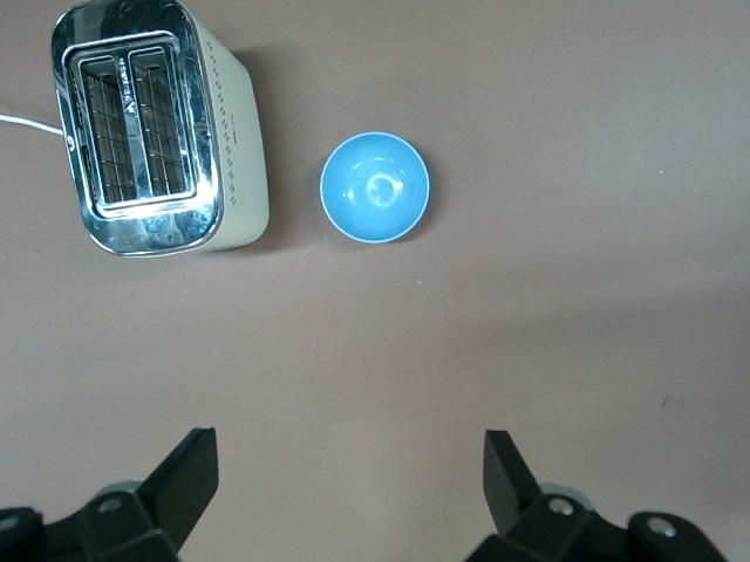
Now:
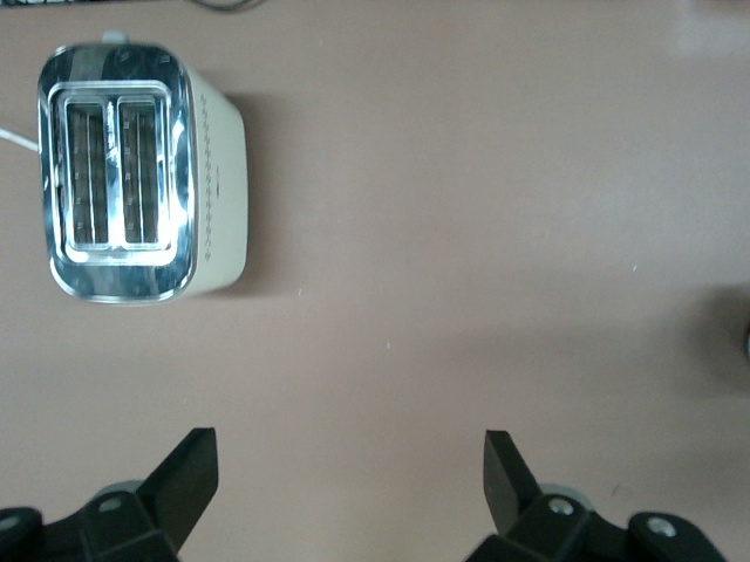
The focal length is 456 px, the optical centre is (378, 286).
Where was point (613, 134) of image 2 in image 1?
[626, 37]
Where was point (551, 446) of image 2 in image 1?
[594, 365]
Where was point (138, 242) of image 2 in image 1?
[165, 194]
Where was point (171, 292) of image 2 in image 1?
[202, 239]
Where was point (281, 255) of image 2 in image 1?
[303, 205]
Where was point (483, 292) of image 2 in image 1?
[508, 217]
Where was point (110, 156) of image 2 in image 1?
[128, 108]
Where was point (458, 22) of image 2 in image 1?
out of view
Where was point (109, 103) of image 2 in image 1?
[120, 59]
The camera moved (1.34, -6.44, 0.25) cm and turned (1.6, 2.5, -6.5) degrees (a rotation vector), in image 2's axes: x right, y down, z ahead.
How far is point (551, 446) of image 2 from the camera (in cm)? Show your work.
Match in image 1: (594, 365)
Lens distortion: small
With the camera's turn undone = (594, 365) rotated by (-1.6, -2.5, 6.5) degrees = (561, 399)
Disparity in y = 399 - 446 = -47 px
Pixels from centre = 399 - 286 = 113 px
Depth = (focal length * move down - pixels from centre * move ahead) / disparity = (456 * (-6.44) - 113 * 0.25) / (-47) = (-2936.64 - 28.25) / (-47) = -2964.89 / (-47) = 63.1 cm
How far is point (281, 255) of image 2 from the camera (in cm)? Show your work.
Match in image 1: (303, 205)
Lens distortion: small
With the camera's turn undone = (303, 205) rotated by (-1.6, -2.5, 6.5) degrees = (292, 208)
Disparity in y = 208 - 255 = -47 px
Pixels from centre = 208 - 286 = -78 px
Depth = (focal length * move down - pixels from centre * move ahead) / disparity = (456 * (-6.44) - (-78) * 0.25) / (-47) = (-2936.64 - (-19.5)) / (-47) = -2917.14 / (-47) = 62.1 cm
